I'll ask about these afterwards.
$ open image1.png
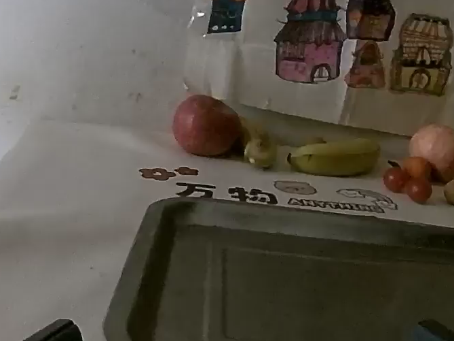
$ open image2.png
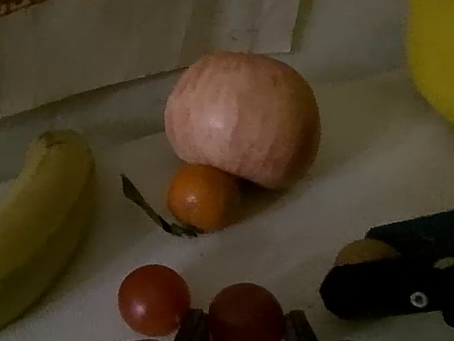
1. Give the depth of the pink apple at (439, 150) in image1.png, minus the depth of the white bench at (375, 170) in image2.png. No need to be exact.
27 cm
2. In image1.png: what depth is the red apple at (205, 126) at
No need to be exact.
50 cm
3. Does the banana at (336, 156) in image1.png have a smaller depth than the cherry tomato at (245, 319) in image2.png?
No
